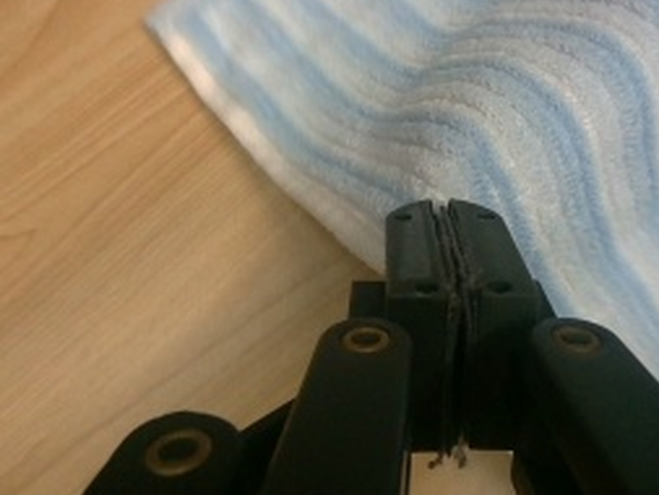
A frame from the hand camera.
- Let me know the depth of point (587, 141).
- 15.3 cm
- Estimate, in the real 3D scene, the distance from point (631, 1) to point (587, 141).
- 4.5 cm
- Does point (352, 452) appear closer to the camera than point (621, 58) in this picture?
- yes
